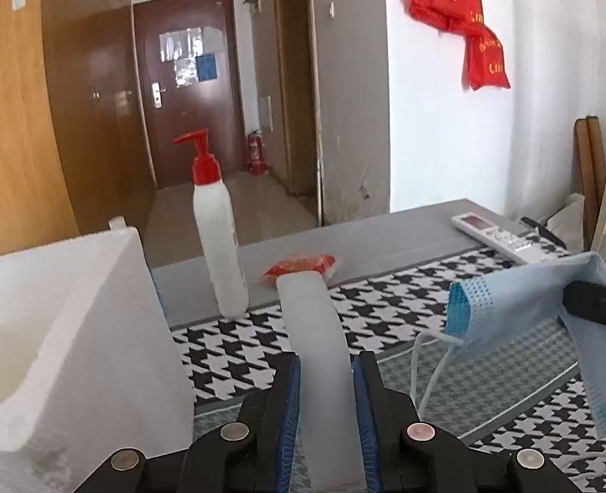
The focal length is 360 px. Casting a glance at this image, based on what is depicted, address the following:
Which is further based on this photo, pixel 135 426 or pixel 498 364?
pixel 498 364

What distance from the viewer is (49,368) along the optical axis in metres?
0.106

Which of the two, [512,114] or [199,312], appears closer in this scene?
[199,312]

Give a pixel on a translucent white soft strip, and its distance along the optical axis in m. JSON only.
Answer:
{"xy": [313, 312], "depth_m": 0.142}

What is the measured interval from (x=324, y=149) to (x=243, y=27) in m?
2.164

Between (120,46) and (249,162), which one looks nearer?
(120,46)

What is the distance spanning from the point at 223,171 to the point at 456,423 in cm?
380.8

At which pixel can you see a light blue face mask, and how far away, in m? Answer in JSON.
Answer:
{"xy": [512, 300], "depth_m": 0.129}

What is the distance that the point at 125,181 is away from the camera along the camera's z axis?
222.0 cm

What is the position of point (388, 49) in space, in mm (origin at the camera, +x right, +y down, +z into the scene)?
(309, -754, 1205)

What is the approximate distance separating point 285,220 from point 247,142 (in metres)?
1.582

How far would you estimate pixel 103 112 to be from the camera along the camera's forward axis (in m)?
1.792

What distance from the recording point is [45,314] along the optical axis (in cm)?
22.2

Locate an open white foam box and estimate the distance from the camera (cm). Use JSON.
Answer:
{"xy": [47, 407], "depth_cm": 9.1}

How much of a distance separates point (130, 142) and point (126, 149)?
214 mm

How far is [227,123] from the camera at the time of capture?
3.600 m

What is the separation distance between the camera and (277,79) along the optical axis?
105.93 inches

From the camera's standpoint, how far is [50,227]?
3.869 ft

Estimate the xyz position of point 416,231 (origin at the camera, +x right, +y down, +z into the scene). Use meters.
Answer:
(0.175, -0.024, 0.543)

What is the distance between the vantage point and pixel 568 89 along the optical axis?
1.520 meters
